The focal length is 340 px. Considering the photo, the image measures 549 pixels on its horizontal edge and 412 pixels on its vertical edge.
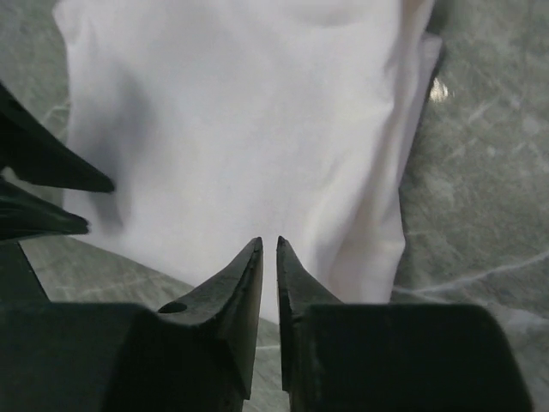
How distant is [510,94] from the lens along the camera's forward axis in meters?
0.158

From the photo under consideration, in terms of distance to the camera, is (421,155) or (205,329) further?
(421,155)

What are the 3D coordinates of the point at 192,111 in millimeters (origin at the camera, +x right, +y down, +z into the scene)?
(-61, -64, 232)

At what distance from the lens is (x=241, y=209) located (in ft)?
0.701

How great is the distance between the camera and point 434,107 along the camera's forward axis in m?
0.176

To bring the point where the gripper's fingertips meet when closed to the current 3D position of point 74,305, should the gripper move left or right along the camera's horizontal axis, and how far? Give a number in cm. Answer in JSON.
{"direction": "left", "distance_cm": 1.6}

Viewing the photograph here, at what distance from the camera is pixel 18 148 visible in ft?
0.764

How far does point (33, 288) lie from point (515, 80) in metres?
0.564

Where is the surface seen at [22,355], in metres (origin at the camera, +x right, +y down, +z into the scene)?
(-0.024, 0.014, 0.031)

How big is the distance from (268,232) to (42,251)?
37.9 cm

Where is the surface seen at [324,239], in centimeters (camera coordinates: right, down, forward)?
(2.3, 1.9, 18.0)

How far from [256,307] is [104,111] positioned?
235 millimetres

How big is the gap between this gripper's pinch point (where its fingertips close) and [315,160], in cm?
5.7

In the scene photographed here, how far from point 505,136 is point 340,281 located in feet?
0.365

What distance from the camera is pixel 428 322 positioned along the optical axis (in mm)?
33

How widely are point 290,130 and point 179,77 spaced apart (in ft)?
0.334

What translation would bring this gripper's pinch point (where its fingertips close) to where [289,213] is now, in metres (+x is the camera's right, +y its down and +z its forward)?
(0.010, -0.013, 0.046)

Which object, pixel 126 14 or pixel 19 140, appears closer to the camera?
pixel 19 140

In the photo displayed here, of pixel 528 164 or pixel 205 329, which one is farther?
pixel 528 164

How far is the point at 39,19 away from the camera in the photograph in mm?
355

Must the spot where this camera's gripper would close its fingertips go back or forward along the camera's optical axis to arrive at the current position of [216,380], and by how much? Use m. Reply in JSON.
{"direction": "back", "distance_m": 0.086}

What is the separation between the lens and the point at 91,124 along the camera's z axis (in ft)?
0.955

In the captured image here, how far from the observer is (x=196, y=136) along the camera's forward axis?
9.08 inches

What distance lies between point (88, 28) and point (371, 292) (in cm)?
30.6

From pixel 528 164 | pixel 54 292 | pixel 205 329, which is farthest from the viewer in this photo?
pixel 54 292

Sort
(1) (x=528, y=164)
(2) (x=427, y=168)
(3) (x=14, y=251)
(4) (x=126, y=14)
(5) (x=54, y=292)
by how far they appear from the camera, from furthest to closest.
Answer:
(3) (x=14, y=251) > (5) (x=54, y=292) > (4) (x=126, y=14) > (2) (x=427, y=168) > (1) (x=528, y=164)

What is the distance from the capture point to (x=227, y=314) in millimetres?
73
